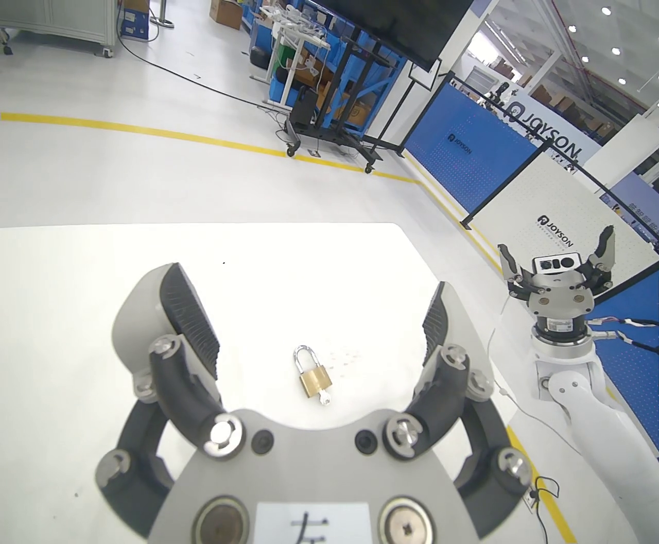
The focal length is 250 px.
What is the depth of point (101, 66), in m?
1.838
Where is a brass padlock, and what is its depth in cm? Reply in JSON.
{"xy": [314, 380], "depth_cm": 37.4}
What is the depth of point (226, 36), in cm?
368.4
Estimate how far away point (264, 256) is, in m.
0.480
